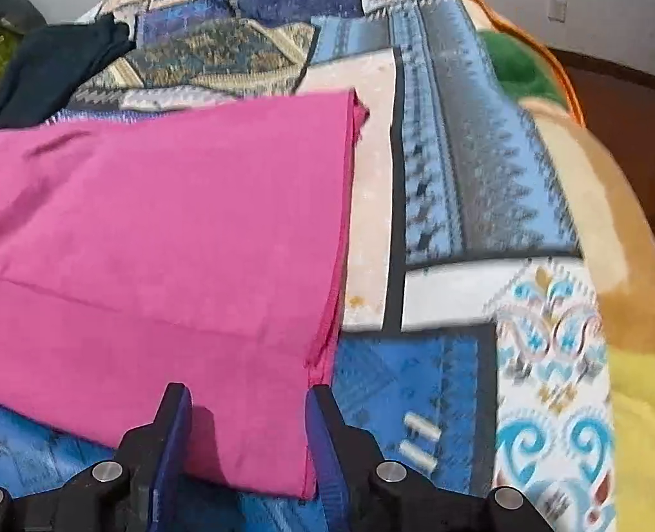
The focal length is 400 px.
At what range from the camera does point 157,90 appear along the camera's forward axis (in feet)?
1.05

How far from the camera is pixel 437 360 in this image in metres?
0.14

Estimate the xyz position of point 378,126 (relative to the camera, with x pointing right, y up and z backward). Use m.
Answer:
(0.036, 0.092, -0.253)

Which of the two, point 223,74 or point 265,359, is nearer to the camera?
point 265,359

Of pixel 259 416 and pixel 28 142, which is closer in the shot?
pixel 259 416

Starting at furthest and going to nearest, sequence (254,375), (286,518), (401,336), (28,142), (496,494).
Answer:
(28,142) > (401,336) > (254,375) > (286,518) > (496,494)

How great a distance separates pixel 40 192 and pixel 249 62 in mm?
271

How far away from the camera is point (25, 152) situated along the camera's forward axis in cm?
19.8

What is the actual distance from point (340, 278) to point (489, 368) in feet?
0.24

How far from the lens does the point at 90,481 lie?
60 mm

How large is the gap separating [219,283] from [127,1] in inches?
30.05

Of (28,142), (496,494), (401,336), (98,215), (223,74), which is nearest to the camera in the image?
(496,494)

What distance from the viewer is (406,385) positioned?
0.439 feet

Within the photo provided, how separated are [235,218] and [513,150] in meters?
0.15

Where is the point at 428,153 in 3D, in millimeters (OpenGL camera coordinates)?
(57, 61, -209)

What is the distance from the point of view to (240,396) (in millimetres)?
122

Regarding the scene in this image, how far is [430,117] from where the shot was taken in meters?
0.24

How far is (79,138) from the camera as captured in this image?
21.9 centimetres

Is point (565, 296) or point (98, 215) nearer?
point (565, 296)

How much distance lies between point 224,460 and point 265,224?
0.11m

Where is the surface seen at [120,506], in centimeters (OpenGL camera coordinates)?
(-3.8, -4.7, -5.9)

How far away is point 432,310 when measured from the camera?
0.15 m

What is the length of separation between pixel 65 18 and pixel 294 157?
1770 mm
